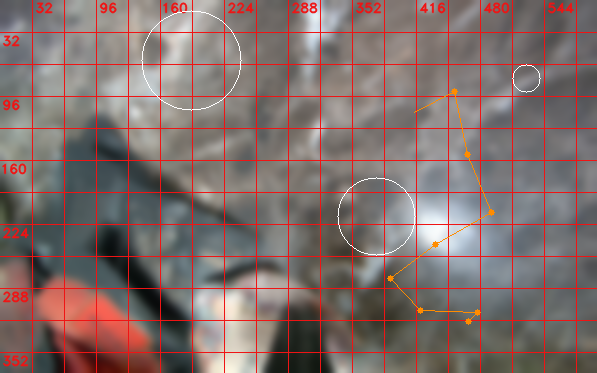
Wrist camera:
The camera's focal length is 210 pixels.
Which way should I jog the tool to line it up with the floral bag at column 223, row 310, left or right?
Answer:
left
